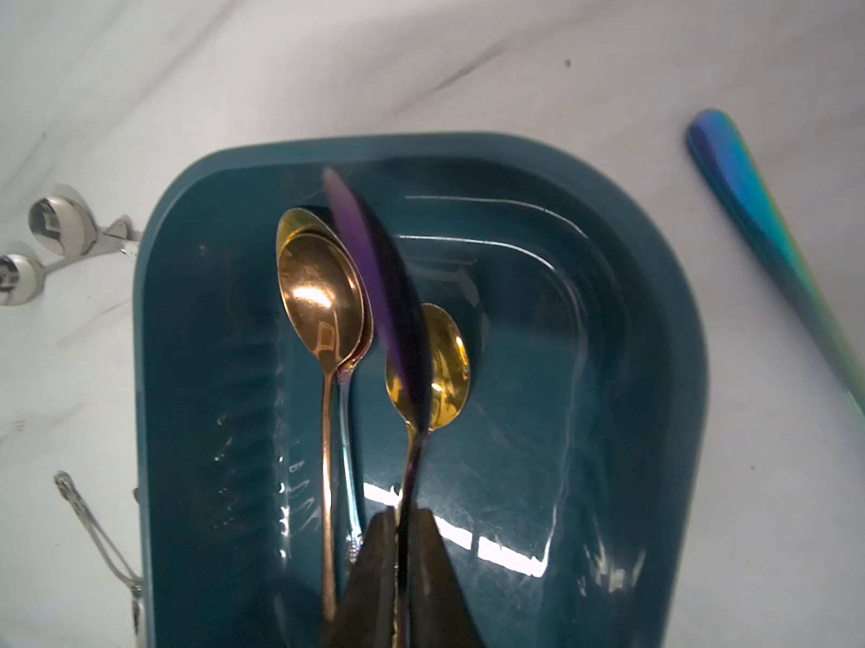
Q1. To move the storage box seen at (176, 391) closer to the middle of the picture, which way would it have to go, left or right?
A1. right

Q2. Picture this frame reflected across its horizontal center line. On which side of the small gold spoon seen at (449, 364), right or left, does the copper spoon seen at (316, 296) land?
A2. left

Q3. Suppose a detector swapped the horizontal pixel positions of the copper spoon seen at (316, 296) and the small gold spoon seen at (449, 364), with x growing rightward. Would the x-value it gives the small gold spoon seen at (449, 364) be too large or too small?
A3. too small

